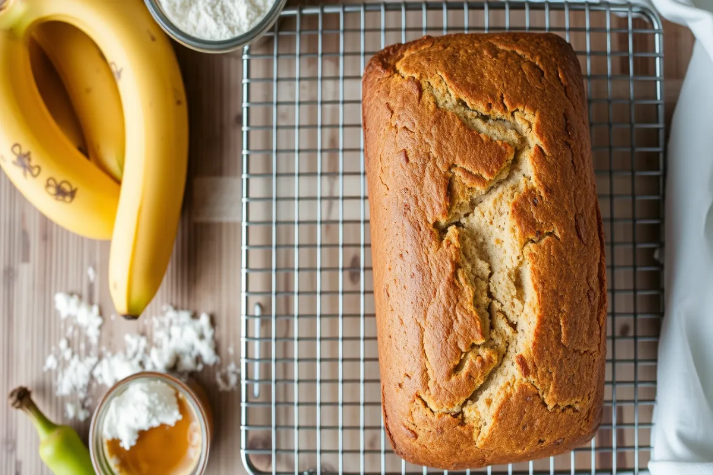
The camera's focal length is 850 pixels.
The z-distance from the camera to the banana bread loaf is 44.8 centimetres.
The z-distance from the camera to the surface at (285, 175) is 54.0 centimetres.
The z-distance from the camera to the surface at (135, 266) is 51.6 centimetres.
The z-distance from the camera to the surface at (400, 332) is 45.3 centimetres.
The z-distance from the camera to the surface at (65, 273) is 56.9 centimetres.
